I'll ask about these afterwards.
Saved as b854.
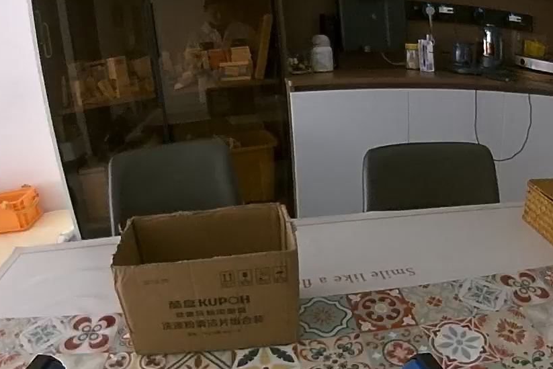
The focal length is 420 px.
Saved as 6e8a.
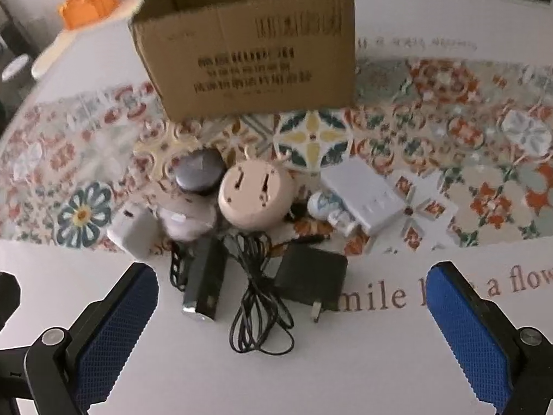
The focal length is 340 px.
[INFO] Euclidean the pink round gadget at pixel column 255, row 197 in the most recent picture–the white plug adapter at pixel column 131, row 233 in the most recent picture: 5 inches
